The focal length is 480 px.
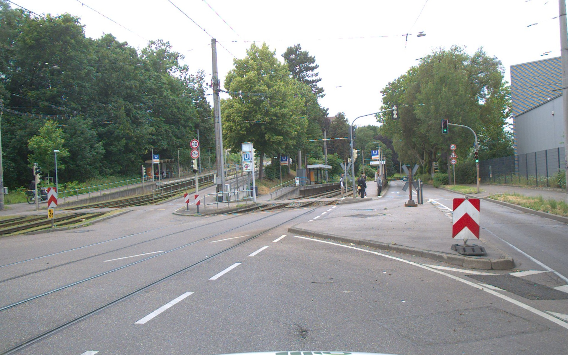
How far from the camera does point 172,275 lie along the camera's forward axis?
8163 mm

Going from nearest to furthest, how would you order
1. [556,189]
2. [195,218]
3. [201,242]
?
[201,242]
[195,218]
[556,189]

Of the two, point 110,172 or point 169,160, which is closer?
point 110,172

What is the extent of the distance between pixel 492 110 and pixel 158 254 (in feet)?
186

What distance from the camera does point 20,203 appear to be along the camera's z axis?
3923cm

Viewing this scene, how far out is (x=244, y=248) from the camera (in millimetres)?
11122

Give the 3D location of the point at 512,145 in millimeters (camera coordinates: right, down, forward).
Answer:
(29390, -3592, 62638)

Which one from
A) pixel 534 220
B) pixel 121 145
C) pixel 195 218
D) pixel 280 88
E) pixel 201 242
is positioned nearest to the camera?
pixel 201 242

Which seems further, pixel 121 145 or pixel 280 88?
pixel 121 145

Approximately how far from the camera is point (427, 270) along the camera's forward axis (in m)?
7.95

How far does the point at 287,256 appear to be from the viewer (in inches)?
382

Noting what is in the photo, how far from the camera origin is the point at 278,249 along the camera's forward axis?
1054 centimetres

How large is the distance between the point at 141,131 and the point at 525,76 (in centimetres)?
4589

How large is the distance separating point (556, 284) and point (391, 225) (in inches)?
288

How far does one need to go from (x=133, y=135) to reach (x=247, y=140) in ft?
62.5

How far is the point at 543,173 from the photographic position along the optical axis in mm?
33596

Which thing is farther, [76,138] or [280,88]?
[76,138]

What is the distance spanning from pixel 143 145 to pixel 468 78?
41.7m

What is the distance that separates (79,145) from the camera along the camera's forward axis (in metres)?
49.2

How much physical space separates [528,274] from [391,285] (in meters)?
2.56

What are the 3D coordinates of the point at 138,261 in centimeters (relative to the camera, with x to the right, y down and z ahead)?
(-316, 174, 1005)

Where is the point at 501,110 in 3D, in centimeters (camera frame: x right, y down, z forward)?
(2874, -826, 6439)

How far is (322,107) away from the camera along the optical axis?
252 ft
